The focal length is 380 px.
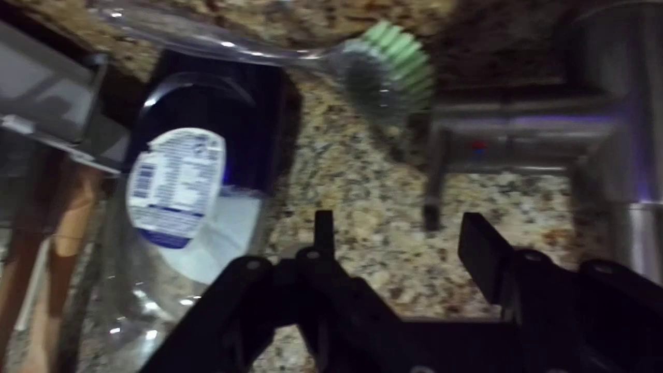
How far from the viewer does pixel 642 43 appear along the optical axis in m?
0.19

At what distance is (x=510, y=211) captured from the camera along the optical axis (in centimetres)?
25.5

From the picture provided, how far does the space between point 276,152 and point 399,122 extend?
96mm

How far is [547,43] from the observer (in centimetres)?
23.3

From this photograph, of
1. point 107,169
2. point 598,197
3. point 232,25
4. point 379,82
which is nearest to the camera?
point 598,197

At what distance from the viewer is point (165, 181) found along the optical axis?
0.26 m

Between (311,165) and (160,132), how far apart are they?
11.8 cm

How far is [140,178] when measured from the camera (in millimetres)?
261

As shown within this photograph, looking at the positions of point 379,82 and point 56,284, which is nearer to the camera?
point 379,82

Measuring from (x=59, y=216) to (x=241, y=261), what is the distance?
29.6cm

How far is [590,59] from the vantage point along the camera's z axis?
0.637 feet

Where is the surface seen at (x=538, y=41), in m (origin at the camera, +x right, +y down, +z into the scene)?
(0.127, -0.090, 0.232)

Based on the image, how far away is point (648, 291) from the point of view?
0.11 metres

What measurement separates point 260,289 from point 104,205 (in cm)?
30.0

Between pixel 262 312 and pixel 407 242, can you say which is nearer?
pixel 262 312

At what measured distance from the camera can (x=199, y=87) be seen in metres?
0.27

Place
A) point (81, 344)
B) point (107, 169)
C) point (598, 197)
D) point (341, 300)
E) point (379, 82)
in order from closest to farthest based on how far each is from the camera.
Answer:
point (341, 300) → point (598, 197) → point (379, 82) → point (107, 169) → point (81, 344)

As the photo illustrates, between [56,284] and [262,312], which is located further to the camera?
[56,284]

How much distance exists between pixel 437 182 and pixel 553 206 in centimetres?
8.4

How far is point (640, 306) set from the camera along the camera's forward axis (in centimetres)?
10.0

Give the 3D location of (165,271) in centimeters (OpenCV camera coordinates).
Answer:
(-12.2, 6.1, 27.9)

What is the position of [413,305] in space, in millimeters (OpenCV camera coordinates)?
(57, 82, 264)
